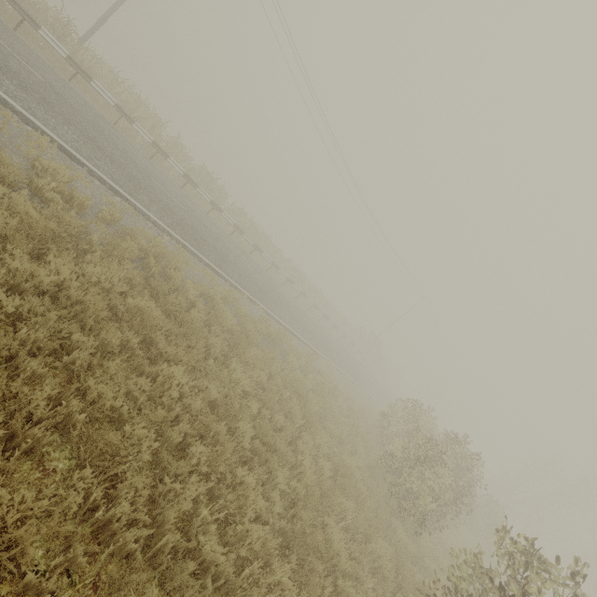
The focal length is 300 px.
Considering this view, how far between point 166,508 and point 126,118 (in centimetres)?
1642

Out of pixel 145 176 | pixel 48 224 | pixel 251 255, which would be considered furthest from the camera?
pixel 251 255

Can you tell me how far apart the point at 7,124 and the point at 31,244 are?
4553 mm

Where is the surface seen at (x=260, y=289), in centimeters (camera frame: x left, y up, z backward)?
(197, 46, -1559)

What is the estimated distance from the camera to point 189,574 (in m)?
3.59

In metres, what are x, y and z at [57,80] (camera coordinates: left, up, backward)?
(8.95, 8.08, -11.08)

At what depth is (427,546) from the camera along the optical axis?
32.0 ft

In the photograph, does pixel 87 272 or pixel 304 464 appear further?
pixel 304 464

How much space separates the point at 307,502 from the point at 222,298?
6.88 m

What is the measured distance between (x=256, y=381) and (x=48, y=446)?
17.5 feet

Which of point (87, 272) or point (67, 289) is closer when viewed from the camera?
point (67, 289)

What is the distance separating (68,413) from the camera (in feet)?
11.5

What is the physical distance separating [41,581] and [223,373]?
4.07 metres

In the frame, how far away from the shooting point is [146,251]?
741 cm

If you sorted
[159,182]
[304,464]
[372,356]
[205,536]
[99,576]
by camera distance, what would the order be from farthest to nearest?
[372,356] → [159,182] → [304,464] → [205,536] → [99,576]

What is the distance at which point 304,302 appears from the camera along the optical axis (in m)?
28.3

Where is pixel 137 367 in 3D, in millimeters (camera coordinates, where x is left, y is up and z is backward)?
(2836, -1225, -5262)

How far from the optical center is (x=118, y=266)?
657 cm

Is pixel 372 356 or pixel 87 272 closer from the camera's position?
pixel 87 272

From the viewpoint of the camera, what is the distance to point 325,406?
10875mm

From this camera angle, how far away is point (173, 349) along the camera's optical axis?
5621 mm

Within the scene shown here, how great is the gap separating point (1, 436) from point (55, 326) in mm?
1575
